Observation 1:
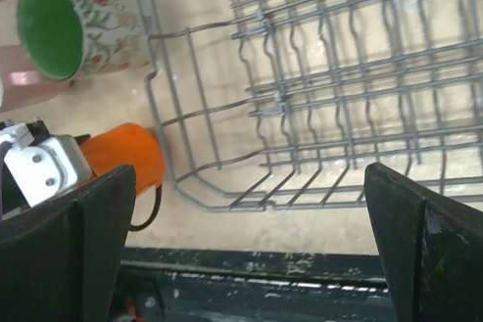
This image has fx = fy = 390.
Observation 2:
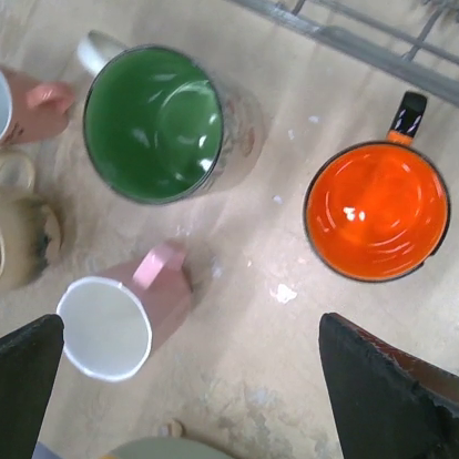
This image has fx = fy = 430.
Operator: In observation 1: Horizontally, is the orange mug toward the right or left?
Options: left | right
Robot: left
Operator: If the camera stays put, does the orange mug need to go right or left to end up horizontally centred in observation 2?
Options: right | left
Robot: left
